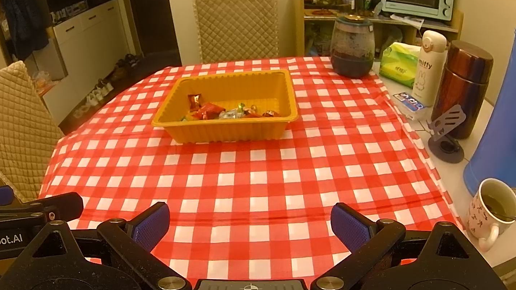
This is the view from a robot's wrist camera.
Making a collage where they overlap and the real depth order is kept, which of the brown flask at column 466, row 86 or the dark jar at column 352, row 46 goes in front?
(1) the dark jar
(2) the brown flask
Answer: 2
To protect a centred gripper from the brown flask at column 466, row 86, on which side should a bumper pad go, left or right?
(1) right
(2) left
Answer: 1
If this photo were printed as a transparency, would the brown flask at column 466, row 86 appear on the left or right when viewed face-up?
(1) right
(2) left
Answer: 1
